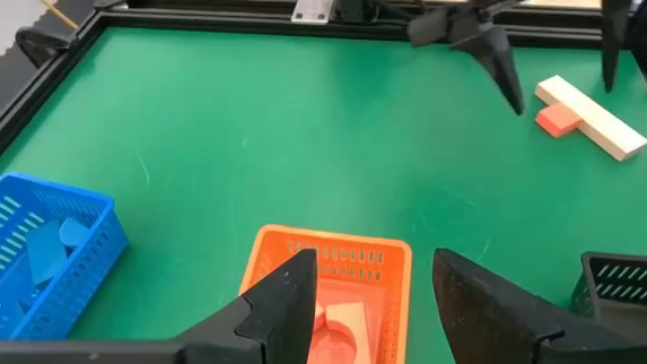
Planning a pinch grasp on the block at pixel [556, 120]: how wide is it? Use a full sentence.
Side to side, the width of the block at pixel [556, 120] is about 3.6 cm.

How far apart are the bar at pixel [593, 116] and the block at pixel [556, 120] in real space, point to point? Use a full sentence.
The distance of the bar at pixel [593, 116] from the block at pixel [556, 120] is about 3.8 cm.

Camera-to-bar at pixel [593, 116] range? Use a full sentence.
The photo places the bar at pixel [593, 116] at a depth of 37.4 cm.

